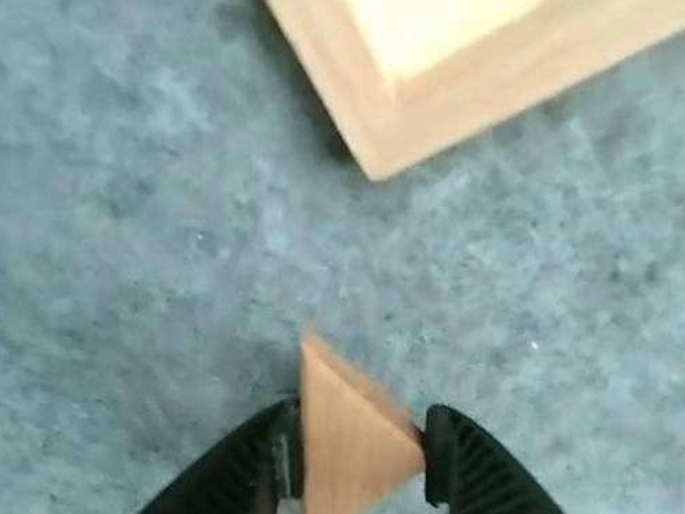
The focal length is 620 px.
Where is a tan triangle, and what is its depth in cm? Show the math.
Pixel: (364, 451)
Endpoints: (303, 437), (418, 437)
Size in the image = 418 − 303 = 115 px
Actual size ≈ 2.2 cm
Depth = focal length × actual size ÷ size in the image = 620 × 2.2 ÷ 115 = 11.9 cm
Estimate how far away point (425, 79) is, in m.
0.090
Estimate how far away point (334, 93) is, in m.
0.090
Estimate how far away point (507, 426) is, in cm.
13.6
